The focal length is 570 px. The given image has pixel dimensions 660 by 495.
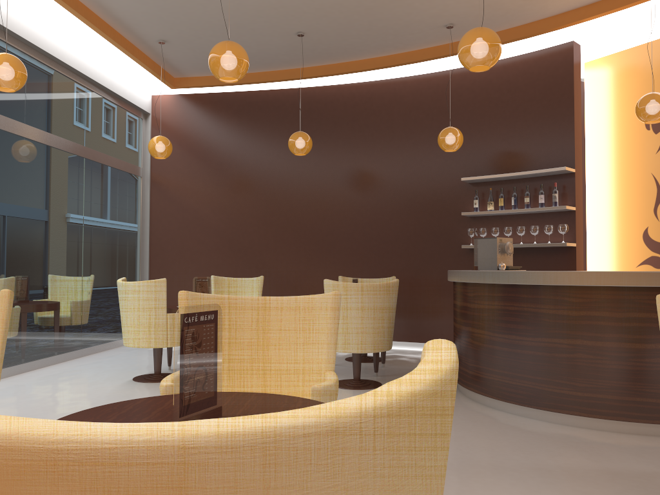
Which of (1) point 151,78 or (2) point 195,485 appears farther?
(1) point 151,78

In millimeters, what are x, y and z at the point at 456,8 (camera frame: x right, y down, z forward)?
(1400, -2653, 6350)

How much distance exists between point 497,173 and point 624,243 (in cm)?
174

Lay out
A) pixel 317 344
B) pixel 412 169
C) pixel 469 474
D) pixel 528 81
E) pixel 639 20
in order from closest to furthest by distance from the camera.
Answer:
pixel 317 344
pixel 469 474
pixel 639 20
pixel 528 81
pixel 412 169

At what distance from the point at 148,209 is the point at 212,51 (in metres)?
5.16

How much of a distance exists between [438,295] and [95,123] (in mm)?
5067

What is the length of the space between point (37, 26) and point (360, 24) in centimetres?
357

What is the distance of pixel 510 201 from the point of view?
720 centimetres

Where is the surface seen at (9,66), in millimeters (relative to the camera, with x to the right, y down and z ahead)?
(-2432, -1374, 4343)

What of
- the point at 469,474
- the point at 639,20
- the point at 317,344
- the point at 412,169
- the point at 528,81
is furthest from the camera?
the point at 412,169

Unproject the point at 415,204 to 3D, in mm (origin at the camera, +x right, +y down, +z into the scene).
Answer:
(1179, -592, 7891)

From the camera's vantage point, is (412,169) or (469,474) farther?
(412,169)

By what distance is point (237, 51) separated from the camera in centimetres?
409

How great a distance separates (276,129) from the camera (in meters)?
8.56

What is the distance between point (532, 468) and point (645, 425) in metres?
1.18

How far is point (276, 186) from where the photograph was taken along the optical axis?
8532 millimetres

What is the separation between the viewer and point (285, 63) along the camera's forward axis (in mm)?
8061

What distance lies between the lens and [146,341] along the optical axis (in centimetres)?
546

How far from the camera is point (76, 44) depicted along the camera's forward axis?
6.89 meters

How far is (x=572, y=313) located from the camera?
13.2 feet

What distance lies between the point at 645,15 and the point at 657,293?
3.92 m

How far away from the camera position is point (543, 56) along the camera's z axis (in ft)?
22.9

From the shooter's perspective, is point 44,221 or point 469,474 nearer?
point 469,474
